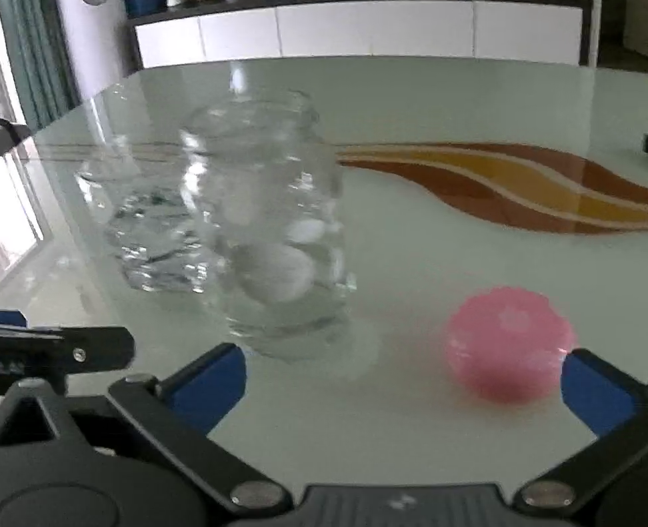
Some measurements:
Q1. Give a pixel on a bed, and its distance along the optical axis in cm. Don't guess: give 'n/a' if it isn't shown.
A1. n/a

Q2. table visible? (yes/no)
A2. Yes.

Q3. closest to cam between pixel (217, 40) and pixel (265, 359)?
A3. Pixel (265, 359).

